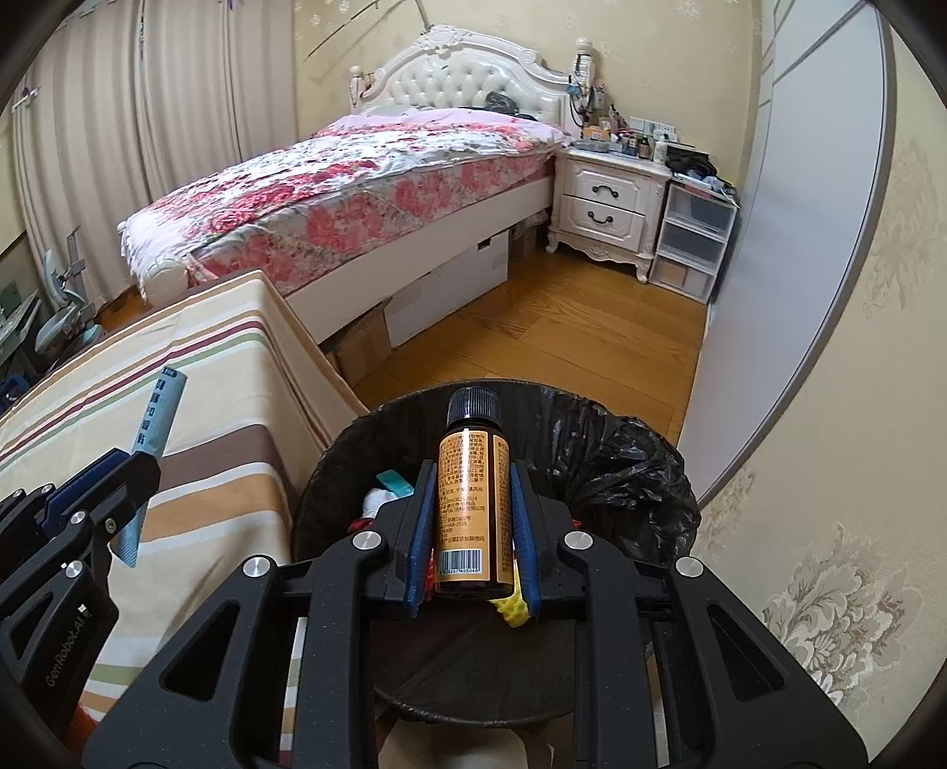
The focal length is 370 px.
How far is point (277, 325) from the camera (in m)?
0.33
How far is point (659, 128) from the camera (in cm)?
137.4
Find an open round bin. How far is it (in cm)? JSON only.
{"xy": [627, 468], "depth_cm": 25.0}
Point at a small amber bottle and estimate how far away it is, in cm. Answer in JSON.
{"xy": [472, 503], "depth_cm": 10.0}
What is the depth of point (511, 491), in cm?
10.8
